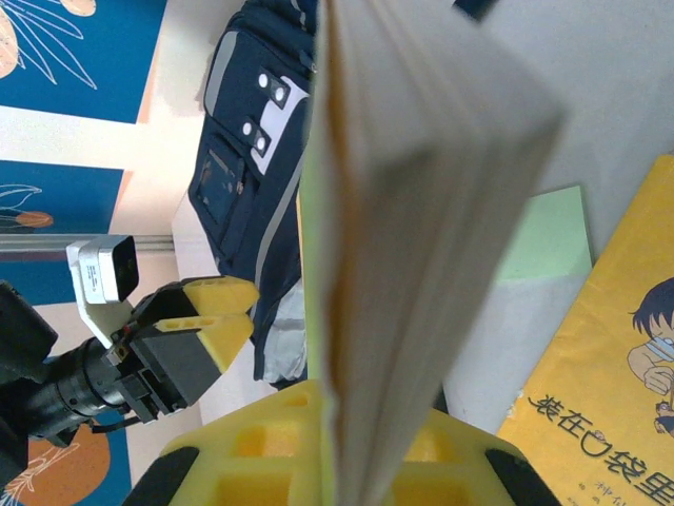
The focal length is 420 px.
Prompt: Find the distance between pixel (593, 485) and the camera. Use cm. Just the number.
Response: 22.7

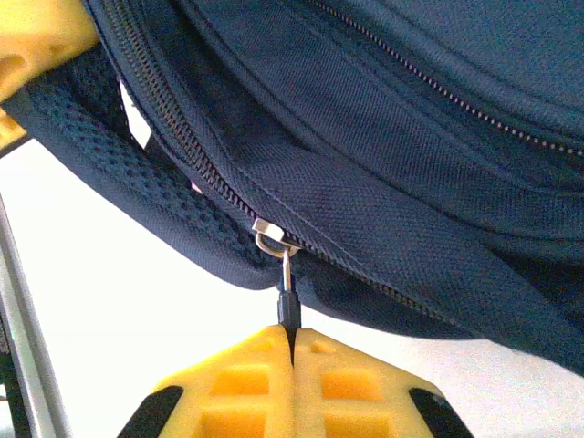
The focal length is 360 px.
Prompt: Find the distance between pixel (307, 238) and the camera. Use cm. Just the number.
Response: 8.8

